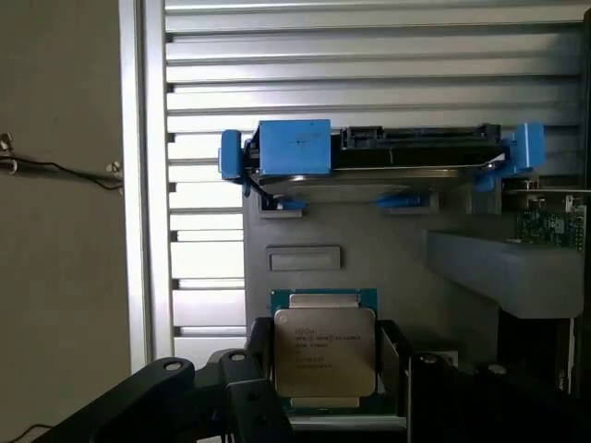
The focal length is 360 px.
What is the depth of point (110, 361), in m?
1.12
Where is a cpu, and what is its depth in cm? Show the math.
Pixel: (322, 350)
Opposite edges: (323, 290), (323, 407)
Span in the image = 407 - 290 = 117 px
Actual span ~ 4.3 cm
Depth = focal length * actual span / span in the image = 360 * 4.3 / 117 = 13.2 cm
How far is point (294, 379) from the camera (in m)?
0.13
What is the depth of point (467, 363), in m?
0.28
